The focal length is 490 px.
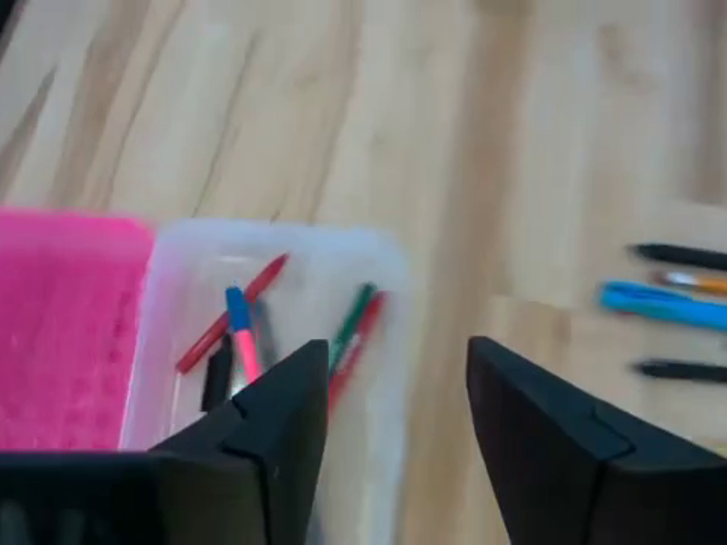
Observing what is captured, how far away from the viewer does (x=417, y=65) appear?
0.324 meters

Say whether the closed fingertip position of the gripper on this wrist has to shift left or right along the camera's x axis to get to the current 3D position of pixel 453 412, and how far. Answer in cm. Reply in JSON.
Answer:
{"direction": "right", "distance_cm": 4.0}

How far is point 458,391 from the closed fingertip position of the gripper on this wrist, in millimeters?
172

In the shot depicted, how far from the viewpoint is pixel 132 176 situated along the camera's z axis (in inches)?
12.06

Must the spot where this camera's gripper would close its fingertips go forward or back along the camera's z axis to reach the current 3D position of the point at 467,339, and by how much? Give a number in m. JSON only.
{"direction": "forward", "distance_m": 0.168}

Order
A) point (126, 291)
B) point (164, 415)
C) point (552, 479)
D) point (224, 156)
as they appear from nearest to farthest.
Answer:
point (552, 479) < point (164, 415) < point (126, 291) < point (224, 156)

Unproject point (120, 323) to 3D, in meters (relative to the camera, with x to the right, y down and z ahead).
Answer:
(-0.139, 0.029, 0.278)

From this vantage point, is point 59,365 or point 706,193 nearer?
point 59,365

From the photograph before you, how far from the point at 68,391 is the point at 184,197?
0.129 m

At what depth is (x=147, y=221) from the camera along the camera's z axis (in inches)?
11.76

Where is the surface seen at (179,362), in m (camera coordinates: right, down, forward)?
(-0.100, 0.049, 0.264)

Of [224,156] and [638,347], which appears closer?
[638,347]

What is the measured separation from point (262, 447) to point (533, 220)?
0.872 feet

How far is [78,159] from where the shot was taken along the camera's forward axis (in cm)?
31.0

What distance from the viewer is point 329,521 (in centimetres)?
25.1

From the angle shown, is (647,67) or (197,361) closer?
(197,361)

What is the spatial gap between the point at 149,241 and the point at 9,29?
213 millimetres

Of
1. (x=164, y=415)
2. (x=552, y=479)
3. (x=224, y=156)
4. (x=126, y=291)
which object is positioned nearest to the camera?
(x=552, y=479)

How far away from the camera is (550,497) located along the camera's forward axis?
7.0cm

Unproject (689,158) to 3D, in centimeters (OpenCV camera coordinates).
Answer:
(20.1, -7.0, 30.3)

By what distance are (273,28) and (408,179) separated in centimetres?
14.4

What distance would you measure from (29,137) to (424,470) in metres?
0.321

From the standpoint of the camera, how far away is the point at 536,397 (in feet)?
0.248

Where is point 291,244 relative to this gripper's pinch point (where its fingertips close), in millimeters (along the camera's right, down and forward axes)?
(-49, -36, 166)

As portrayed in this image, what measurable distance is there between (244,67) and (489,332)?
0.232 meters

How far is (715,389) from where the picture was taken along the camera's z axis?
267 millimetres

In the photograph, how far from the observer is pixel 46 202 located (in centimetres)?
30.3
